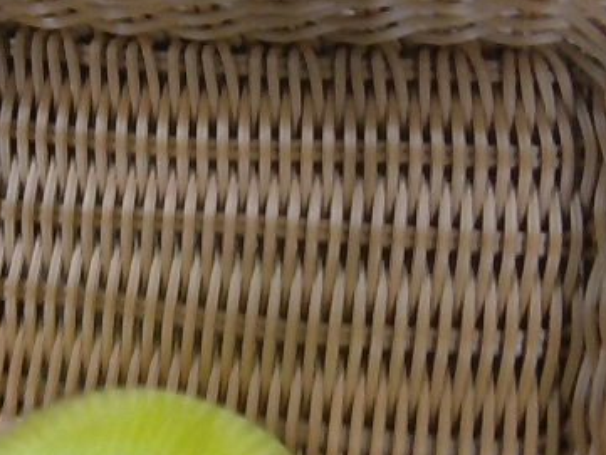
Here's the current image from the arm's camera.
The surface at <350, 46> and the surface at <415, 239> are 52mm apart.
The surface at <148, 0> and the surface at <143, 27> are 11mm apart.
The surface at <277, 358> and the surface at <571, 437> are 74mm apart.
